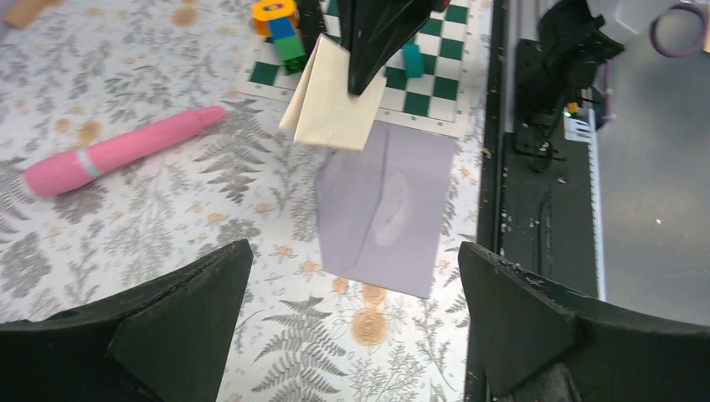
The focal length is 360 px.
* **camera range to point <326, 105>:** 25 centimeters.
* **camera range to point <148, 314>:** 8 centimeters.
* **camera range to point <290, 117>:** 24 centimeters.
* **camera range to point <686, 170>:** 49 centimeters.
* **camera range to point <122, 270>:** 41 centimeters.
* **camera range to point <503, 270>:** 11 centimeters.
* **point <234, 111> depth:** 49 centimeters.
